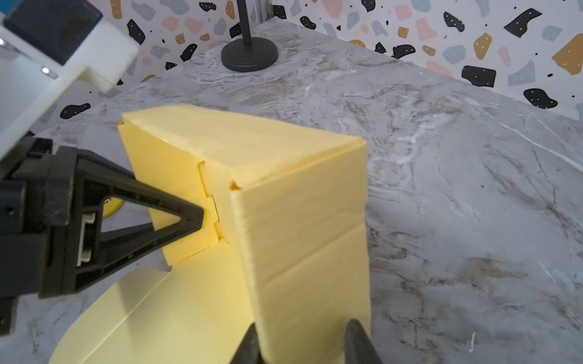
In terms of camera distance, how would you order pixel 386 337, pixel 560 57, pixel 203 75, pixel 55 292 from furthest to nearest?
pixel 203 75
pixel 560 57
pixel 386 337
pixel 55 292

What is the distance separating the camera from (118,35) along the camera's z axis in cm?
14.9

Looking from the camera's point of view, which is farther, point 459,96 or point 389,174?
point 459,96

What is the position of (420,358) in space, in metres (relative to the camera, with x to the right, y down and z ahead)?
(0.110, 0.139, 0.248)

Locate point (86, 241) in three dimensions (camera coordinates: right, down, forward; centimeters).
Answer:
(-11.3, 3.0, 17.0)

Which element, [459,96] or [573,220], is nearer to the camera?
[573,220]

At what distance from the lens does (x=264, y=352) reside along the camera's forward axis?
7.9cm

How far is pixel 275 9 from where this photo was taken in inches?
29.16

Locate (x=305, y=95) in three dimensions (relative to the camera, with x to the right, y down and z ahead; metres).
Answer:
(0.025, -0.140, 0.501)

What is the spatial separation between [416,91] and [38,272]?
0.52 m

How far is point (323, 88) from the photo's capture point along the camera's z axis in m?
0.51

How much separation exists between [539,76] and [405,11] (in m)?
0.25

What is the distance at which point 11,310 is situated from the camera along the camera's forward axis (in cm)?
13.3

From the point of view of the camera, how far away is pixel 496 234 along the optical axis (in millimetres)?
315

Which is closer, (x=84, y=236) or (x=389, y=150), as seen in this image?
(x=84, y=236)

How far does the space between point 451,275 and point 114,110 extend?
1.781 feet

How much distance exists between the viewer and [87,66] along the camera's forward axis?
145mm

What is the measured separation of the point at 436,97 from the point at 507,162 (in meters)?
0.15

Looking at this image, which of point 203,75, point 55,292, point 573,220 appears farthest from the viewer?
point 203,75

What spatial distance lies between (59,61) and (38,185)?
54mm

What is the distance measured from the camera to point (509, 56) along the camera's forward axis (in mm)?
462

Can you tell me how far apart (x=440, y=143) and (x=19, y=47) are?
43.3 cm

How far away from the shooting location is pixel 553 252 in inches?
11.69
